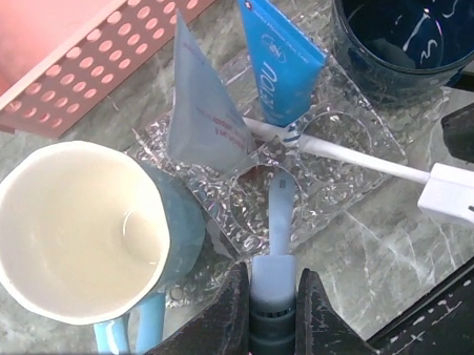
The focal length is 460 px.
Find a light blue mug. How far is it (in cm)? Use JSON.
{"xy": [83, 234], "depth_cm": 24.7}
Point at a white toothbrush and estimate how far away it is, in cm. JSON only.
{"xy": [363, 160], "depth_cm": 22.9}
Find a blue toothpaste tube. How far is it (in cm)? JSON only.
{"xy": [283, 65], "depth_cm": 18.8}
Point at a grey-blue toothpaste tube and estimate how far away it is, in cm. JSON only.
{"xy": [205, 112], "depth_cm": 18.8}
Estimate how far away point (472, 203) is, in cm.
18.6
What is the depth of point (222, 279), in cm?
31.6
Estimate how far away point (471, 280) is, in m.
0.317
